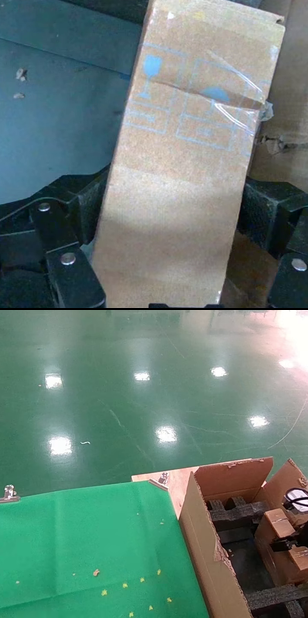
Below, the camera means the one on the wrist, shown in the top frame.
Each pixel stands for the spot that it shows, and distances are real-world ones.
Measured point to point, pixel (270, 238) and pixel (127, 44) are 202 millimetres apart.
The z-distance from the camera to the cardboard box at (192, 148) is 128 millimetres.
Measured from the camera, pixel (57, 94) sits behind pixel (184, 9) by 152 millimetres.
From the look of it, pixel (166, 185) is 128 millimetres from the camera.
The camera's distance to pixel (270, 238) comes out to 123 millimetres.
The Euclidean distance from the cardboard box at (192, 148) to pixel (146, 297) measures 60 millimetres.
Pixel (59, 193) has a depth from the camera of 119 millimetres.
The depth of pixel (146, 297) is 129 millimetres.
